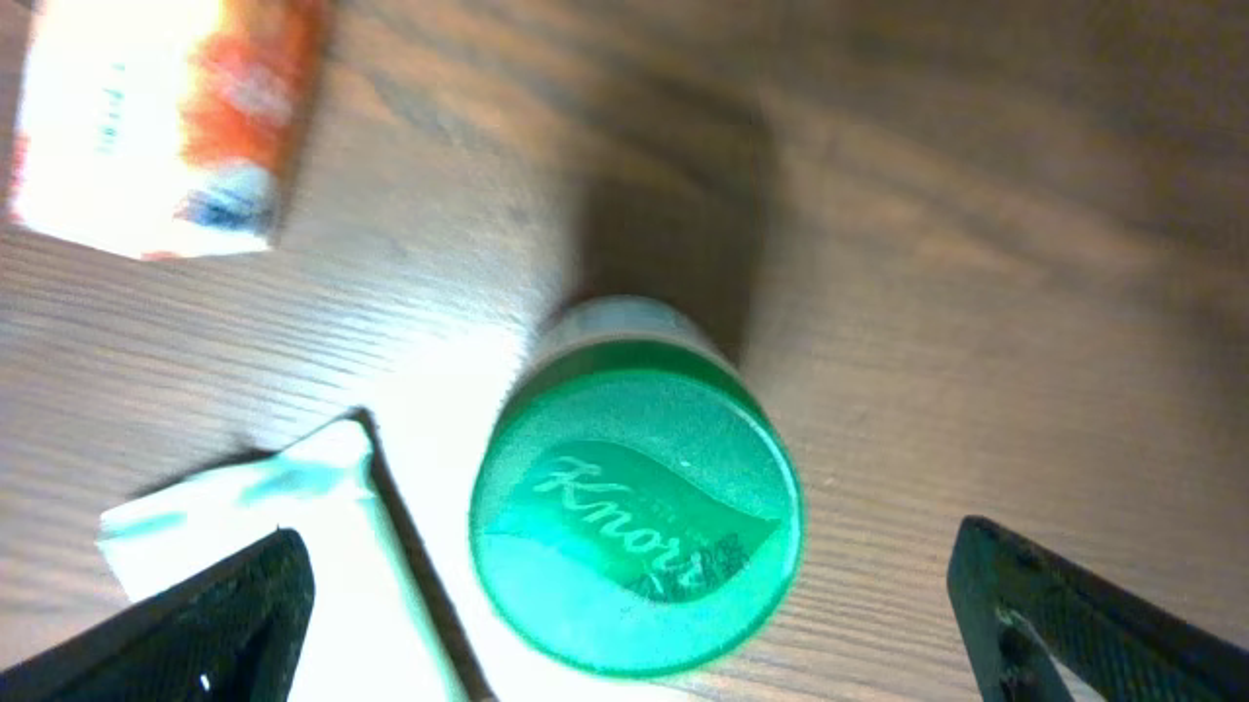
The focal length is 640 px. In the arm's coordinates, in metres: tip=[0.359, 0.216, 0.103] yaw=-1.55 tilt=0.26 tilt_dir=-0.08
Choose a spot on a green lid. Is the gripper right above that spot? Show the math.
Green lid: at (635, 523)
Spot straight below the gripper: (614, 507)
Gap right in the picture ≈ 0.004 m
Gap up in the picture ≈ -0.003 m
Picture right, in the arm's axes = (cos(yaw), sin(yaw)) = (cos(-1.55), sin(-1.55)) = (0.021, -1.000)
Picture up, in the arm's axes = (-sin(yaw), cos(yaw)) = (1.000, 0.021)
Move = gap right × picture right + gap up × picture up = 0.004 × (0.021, -1.000) + (-0.003) × (1.000, 0.021) = (-0.003, -0.004) m
Goal = tip + move = (0.359, 0.216) + (-0.003, -0.004) = (0.356, 0.212) m
Length of the move = √((-0.003)² + (-0.004)²) = 0.005 m
Lined up (within 0.02 m)? 0.005 < 0.02, so yes
